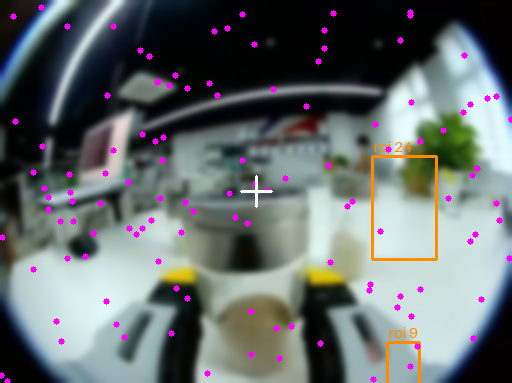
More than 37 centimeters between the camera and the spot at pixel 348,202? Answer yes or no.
no
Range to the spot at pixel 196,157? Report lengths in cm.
529.0 centimeters
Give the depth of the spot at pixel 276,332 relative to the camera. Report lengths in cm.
6.8 centimeters
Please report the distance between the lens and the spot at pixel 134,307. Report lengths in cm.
4.5 centimeters
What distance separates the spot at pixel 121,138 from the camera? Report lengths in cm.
38.4 centimeters
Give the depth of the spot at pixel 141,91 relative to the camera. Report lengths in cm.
219.2 centimeters
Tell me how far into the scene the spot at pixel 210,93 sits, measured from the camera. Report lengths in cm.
347.1 centimeters
